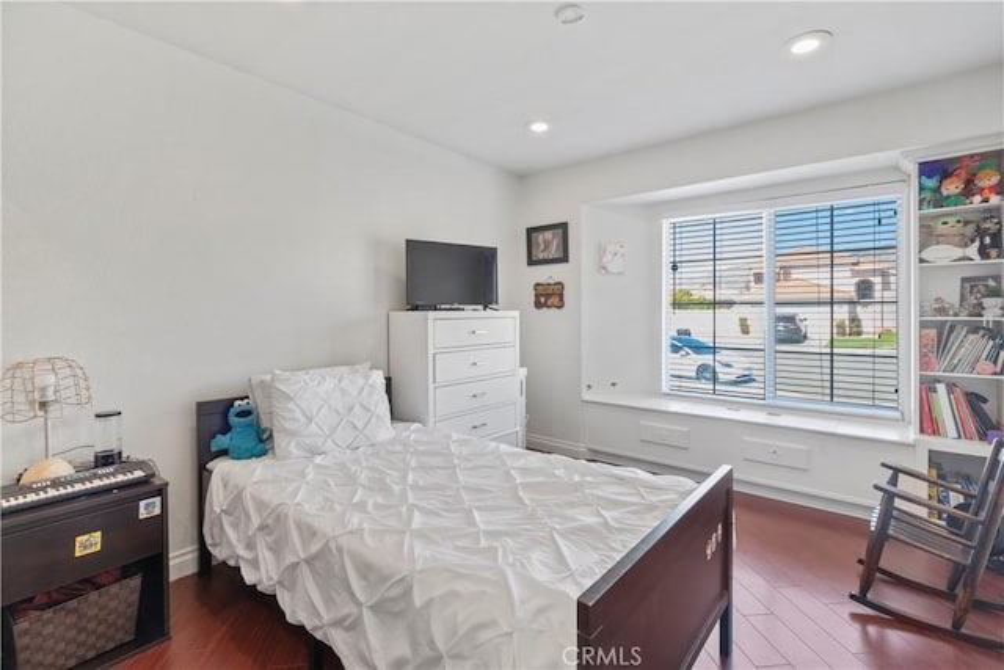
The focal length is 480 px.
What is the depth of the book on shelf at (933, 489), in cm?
268.6
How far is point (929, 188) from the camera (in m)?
2.732
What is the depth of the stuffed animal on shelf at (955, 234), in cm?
268.0
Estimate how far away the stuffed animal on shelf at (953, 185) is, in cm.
266.6
